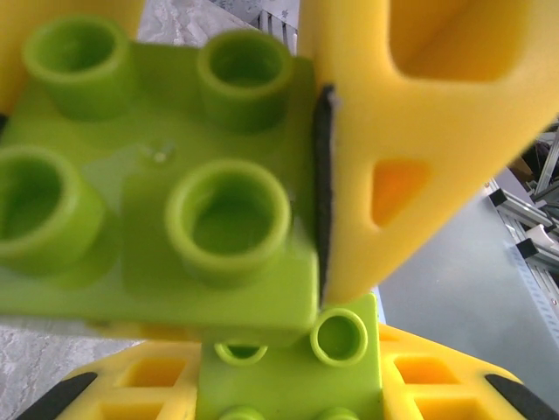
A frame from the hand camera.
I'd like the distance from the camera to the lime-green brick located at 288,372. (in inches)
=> Measured from the camera, the lime-green brick located at 288,372 is 2.2 inches away.
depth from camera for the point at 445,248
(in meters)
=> From the lens, the point at 445,248 is about 0.463 meters away.
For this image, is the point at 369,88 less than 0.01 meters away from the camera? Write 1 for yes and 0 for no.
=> 0
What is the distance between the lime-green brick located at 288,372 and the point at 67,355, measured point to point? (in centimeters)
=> The distance of the lime-green brick located at 288,372 from the point at 67,355 is about 17.2 centimeters.
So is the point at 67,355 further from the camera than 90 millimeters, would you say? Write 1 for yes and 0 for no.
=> 1
